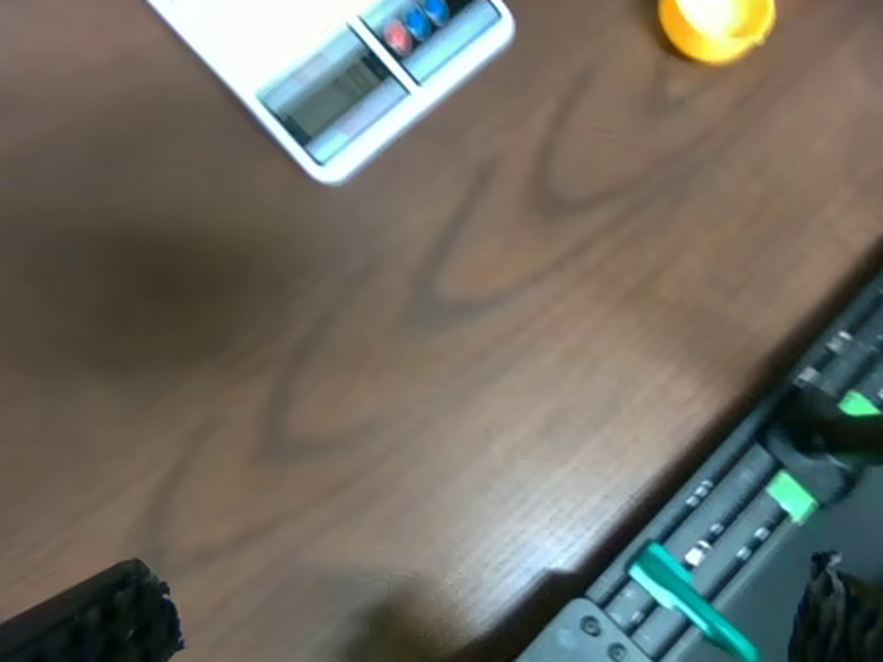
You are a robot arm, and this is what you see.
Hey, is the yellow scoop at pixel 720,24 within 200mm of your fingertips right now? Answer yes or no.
no
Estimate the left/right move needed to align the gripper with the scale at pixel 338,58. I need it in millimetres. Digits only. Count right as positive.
-83
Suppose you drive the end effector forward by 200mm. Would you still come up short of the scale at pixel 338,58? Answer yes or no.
yes
